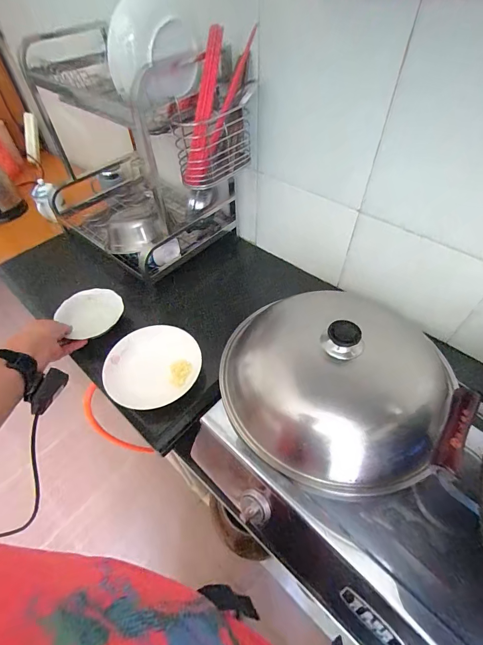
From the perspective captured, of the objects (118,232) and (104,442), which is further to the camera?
(104,442)

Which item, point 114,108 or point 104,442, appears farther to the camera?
point 104,442

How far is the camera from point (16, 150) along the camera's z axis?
129.9 cm

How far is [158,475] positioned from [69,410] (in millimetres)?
416

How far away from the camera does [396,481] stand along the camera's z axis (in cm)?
45.3

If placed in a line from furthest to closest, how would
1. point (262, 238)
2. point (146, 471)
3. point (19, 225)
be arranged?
point (146, 471) > point (19, 225) > point (262, 238)

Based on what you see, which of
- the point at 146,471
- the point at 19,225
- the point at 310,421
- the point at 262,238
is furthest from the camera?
the point at 146,471

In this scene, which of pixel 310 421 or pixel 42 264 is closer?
pixel 310 421

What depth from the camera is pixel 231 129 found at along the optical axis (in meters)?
0.555

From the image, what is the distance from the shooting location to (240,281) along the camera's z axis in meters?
0.829

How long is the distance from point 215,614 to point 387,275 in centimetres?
64.1

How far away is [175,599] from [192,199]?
694 millimetres

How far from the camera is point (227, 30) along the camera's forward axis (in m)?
0.480

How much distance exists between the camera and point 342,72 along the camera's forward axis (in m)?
0.628

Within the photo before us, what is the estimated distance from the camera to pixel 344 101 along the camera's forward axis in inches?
26.09

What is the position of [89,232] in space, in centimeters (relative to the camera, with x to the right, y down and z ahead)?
(-40.1, -23.7, 84.4)

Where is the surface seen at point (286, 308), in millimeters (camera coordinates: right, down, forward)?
(88, -27, 625)

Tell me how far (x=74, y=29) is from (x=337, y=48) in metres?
0.490

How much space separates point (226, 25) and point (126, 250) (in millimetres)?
429

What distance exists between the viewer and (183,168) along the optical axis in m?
0.581

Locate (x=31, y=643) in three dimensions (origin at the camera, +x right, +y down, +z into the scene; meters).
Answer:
(-0.116, 0.178, 0.177)

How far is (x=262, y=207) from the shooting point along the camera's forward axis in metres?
0.779

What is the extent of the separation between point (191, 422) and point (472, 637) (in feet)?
1.460
